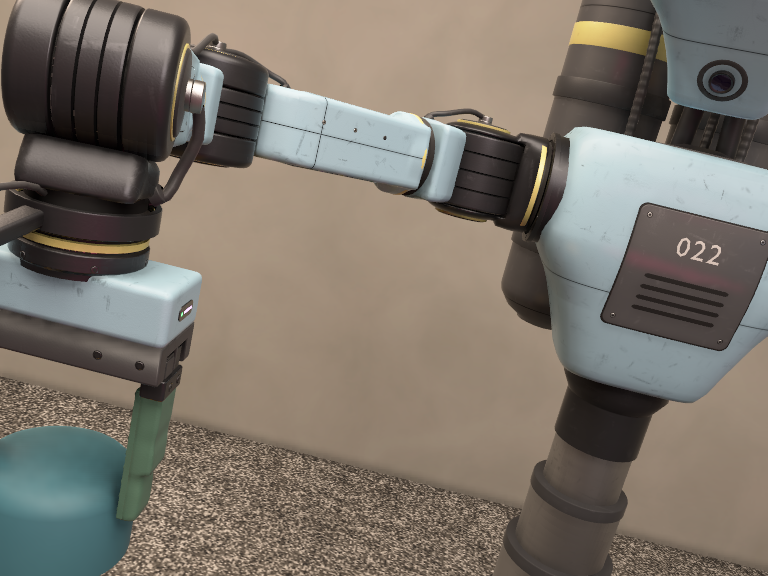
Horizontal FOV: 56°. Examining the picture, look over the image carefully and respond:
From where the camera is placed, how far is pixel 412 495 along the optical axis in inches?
94.69

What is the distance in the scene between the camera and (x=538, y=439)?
7.941 feet

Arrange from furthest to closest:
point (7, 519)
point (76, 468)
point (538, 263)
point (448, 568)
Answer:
point (448, 568) > point (538, 263) > point (76, 468) > point (7, 519)

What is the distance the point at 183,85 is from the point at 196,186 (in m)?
2.055

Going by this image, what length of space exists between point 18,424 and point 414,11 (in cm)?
175.3

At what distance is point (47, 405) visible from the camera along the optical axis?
2.410 m

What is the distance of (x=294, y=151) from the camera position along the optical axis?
2.132 ft

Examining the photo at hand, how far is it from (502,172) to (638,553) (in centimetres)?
202.2

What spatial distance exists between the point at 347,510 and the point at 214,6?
1.581m

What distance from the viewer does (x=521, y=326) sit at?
7.644ft

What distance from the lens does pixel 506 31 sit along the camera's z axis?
2116 millimetres

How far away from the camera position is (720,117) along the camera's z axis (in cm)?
87.9

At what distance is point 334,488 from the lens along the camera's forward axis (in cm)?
233.4

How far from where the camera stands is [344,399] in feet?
8.008

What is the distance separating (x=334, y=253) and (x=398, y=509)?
84.2 cm

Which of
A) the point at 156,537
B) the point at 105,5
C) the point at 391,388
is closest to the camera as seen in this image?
the point at 105,5

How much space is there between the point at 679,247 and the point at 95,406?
7.255 ft

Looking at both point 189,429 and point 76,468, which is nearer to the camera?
point 76,468

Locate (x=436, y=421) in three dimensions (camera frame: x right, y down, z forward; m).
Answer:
(0.177, 0.449, 2.434)

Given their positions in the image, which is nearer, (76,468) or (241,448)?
(76,468)

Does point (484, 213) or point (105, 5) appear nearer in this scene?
point (105, 5)

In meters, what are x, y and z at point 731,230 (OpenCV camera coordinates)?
(0.351, -0.058, 0.731)

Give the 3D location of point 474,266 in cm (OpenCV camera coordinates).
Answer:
(28.7, -6.8, 229.4)
